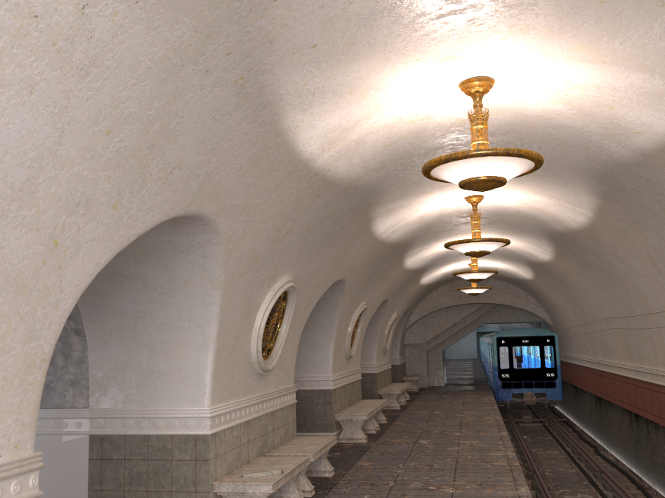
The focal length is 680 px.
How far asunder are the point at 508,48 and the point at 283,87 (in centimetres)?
177

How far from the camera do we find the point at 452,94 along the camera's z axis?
6.06 meters

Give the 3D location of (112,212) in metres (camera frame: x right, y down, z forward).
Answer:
(-1.37, -0.23, 4.20)

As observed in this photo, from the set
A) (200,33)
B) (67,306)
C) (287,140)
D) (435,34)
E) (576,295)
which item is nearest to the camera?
(200,33)

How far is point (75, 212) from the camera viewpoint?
386 cm

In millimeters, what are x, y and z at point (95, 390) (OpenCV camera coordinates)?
(-2410, 1440, 6879)

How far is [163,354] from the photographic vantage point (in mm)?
6748

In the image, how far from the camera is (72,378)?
6944 millimetres

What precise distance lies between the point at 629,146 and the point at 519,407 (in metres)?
23.8

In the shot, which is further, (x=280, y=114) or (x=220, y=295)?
(x=220, y=295)

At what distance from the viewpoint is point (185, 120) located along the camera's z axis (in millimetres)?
4260

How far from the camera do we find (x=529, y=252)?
15.6m

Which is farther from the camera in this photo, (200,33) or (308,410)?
(308,410)

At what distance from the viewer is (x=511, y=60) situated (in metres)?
5.36

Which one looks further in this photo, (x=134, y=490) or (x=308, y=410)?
(x=308, y=410)

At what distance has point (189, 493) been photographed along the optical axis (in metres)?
6.54

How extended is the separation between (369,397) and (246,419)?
11.0 meters

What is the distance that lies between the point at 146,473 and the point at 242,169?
331 centimetres

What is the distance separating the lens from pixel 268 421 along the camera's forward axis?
27.7 feet

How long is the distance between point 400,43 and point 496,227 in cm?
897

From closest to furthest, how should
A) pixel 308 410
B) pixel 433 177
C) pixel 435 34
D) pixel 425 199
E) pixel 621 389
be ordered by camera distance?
pixel 435 34
pixel 433 177
pixel 425 199
pixel 308 410
pixel 621 389

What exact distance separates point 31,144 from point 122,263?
3.15 m

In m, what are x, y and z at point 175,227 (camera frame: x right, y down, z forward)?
(-1.33, -0.18, 5.70)
